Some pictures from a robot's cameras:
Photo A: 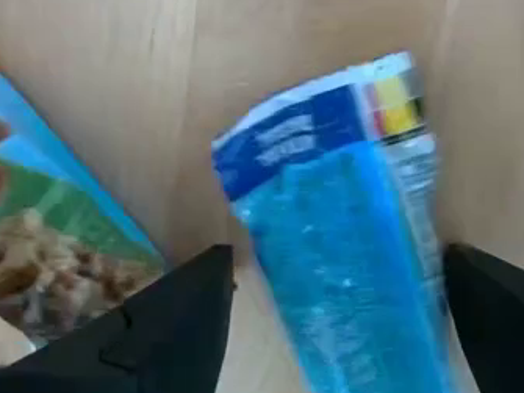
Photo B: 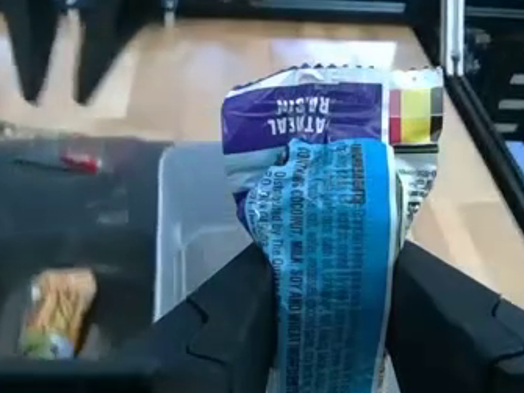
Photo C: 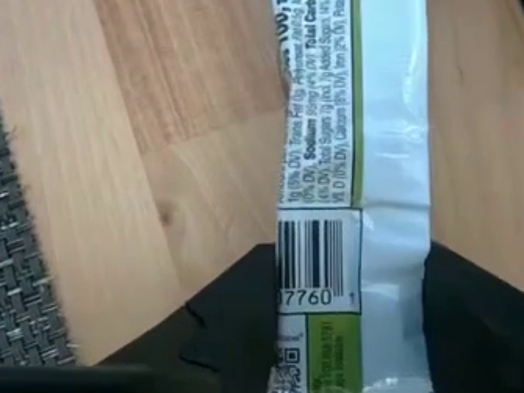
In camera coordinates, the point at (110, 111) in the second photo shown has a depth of 0.48 m.
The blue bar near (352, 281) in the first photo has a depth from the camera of 0.10 m.
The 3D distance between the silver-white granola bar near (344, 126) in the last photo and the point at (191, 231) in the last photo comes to 0.04 m.
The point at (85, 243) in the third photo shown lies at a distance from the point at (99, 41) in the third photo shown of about 0.05 m.
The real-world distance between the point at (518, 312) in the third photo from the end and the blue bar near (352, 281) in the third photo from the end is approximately 0.03 m.
